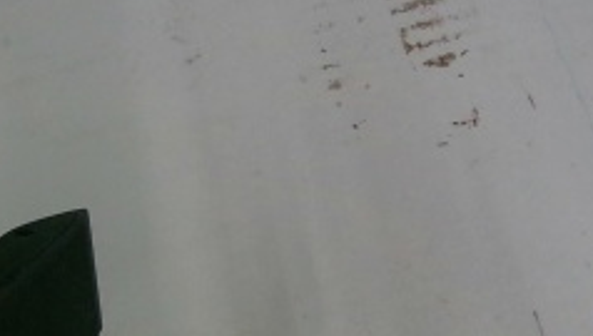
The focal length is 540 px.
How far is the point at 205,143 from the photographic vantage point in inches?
9.66

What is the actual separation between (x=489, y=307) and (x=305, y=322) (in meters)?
0.08

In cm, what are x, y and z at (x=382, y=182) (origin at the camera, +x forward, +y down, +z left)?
(24.3, 0.7, -3.8)

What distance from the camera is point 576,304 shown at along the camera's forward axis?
0.23 meters

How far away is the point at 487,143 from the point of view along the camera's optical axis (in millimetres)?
253

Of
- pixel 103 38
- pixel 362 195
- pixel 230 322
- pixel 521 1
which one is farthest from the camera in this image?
pixel 521 1

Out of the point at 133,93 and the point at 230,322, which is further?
the point at 133,93

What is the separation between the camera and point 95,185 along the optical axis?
236mm

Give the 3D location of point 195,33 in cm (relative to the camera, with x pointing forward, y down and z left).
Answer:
(26.5, -6.4, 4.8)

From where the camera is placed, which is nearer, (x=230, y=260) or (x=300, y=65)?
(x=230, y=260)

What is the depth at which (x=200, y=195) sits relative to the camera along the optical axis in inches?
9.32

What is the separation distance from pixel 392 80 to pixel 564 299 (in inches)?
4.91

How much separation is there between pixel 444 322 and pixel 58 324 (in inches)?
7.01

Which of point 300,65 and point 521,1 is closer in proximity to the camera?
point 300,65

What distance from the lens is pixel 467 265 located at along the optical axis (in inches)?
9.12

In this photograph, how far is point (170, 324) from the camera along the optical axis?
0.22m

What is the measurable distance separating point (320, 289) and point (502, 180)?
0.10 metres

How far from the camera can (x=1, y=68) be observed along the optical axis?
0.25 metres

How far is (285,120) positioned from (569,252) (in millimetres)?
140

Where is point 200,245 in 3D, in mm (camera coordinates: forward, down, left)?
(229, 33, 41)

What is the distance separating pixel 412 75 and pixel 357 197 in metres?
0.07

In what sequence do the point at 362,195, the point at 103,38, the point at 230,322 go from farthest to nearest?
the point at 103,38, the point at 362,195, the point at 230,322

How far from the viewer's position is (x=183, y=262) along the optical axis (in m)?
0.23
